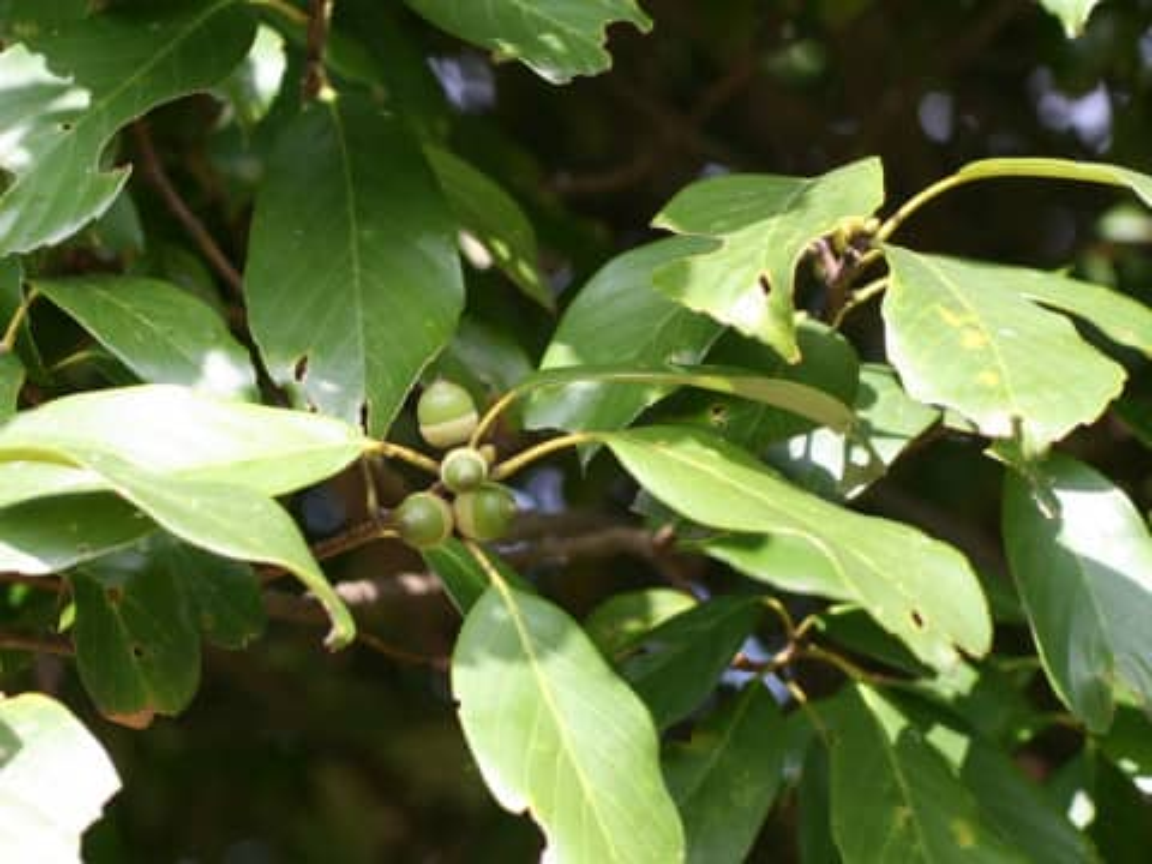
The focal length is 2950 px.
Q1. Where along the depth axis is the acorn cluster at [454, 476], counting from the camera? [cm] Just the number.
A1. 68.8

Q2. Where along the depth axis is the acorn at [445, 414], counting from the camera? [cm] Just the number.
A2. 70.3

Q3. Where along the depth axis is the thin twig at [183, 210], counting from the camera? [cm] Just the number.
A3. 94.3

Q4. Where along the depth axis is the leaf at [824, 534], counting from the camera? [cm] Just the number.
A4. 63.6

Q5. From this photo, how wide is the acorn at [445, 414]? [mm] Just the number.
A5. 14

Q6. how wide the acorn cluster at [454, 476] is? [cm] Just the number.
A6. 2.6

